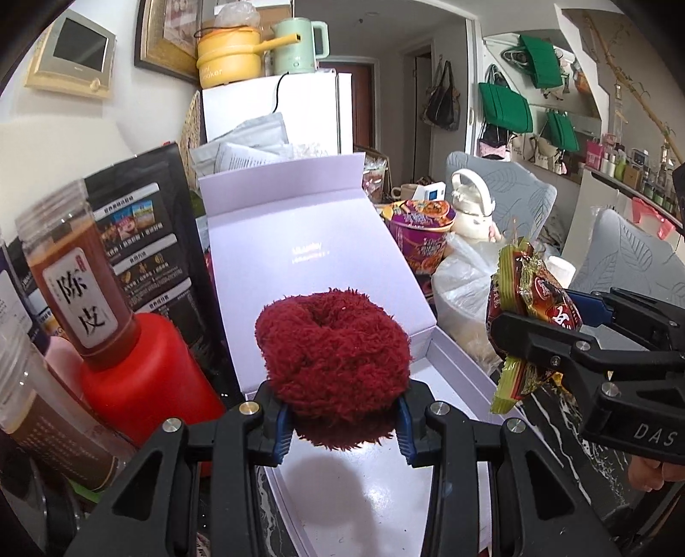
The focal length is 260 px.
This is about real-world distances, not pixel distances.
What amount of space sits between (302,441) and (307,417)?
0.628 ft

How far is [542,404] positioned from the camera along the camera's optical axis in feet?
0.78

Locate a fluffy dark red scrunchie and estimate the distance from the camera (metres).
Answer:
(334, 355), 0.081 metres

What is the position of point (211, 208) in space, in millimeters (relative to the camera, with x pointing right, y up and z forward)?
(-164, 103, 294)

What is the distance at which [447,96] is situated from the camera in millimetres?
1556

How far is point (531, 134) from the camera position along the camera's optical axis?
1502 millimetres

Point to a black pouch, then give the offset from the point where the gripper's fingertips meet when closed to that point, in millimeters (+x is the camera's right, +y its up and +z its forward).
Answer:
(145, 231), offset (-182, 89, 60)

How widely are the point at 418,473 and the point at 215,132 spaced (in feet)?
3.24

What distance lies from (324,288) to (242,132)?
341 mm

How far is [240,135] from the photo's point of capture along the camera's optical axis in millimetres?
389

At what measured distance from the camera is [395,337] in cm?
9.4

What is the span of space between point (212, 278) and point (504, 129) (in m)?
2.05

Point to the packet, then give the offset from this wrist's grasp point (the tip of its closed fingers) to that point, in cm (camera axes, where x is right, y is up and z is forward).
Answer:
(539, 291), offset (8.8, 3.4, -3.9)

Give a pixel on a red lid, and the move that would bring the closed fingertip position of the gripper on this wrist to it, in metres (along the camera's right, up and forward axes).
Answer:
(153, 382), offset (-0.121, -0.025, 0.001)

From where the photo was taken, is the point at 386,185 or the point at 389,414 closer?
the point at 389,414

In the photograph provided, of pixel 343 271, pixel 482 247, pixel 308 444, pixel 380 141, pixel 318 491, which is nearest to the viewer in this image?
pixel 318 491

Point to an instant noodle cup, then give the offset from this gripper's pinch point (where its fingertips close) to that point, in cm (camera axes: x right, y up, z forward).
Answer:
(422, 236), offset (13.5, 12.4, 28.4)

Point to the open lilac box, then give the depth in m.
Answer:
[308, 239], 0.307 m

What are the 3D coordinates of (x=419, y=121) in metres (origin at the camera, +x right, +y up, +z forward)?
(0.878, 1.884, 2.400)

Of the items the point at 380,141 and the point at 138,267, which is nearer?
the point at 138,267

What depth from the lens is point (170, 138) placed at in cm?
54.9

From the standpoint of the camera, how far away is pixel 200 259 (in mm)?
246

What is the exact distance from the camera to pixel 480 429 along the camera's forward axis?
7.0cm
